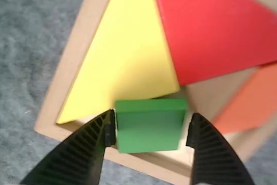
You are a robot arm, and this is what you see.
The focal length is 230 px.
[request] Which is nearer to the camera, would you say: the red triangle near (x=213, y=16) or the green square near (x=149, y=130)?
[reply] The red triangle.
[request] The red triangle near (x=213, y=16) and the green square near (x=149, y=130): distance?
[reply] 0.069 m.
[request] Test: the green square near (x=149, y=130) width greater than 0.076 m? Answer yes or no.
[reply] No.
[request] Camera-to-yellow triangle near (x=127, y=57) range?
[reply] 0.118 m.
